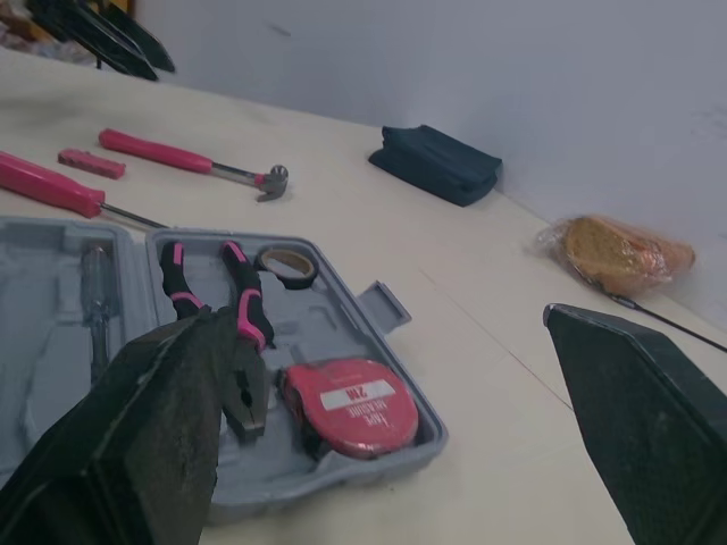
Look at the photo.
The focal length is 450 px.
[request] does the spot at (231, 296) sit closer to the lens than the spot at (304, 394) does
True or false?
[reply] false
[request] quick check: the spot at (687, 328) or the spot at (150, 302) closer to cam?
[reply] the spot at (150, 302)
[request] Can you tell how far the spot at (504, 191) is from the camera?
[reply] 34.8 in
